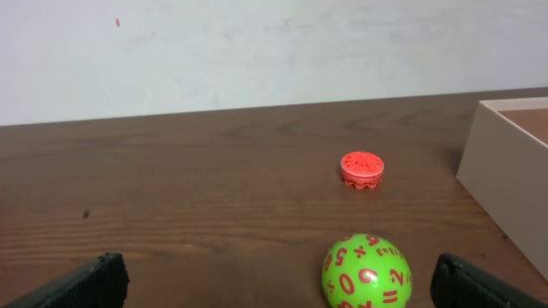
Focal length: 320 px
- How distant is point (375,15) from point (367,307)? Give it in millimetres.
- 476 mm
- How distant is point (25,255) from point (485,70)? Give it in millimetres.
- 753 mm
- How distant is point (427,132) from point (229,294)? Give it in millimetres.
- 385 mm
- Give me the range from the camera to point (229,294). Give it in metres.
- 0.274 m
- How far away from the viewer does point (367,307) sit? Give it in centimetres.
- 21.2 cm
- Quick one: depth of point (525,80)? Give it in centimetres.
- 61.8 cm
